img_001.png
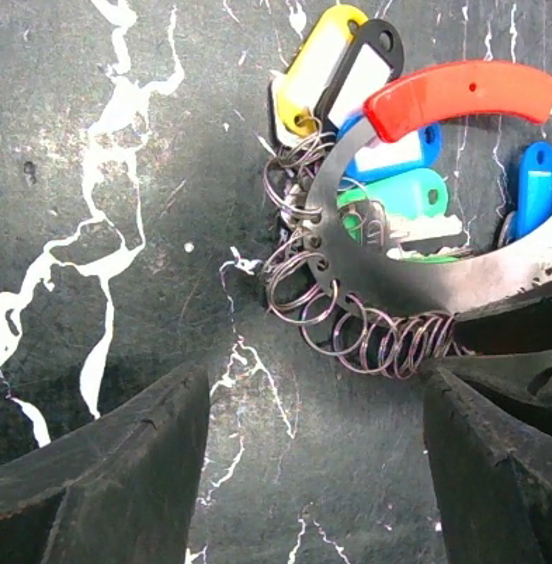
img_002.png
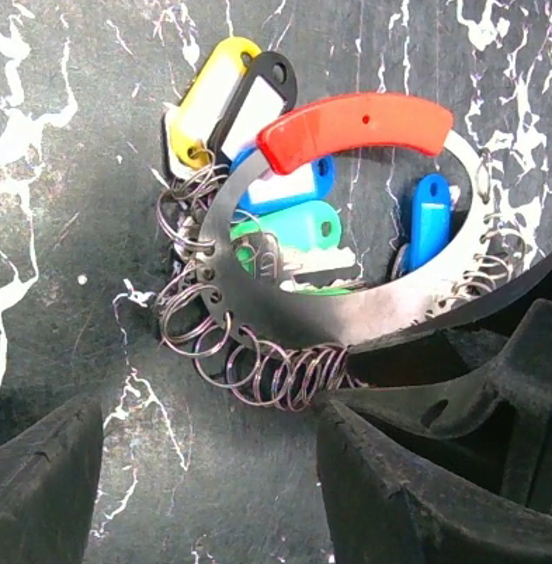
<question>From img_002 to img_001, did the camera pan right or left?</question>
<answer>Left.</answer>
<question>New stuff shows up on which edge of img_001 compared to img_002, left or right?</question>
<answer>Left.</answer>
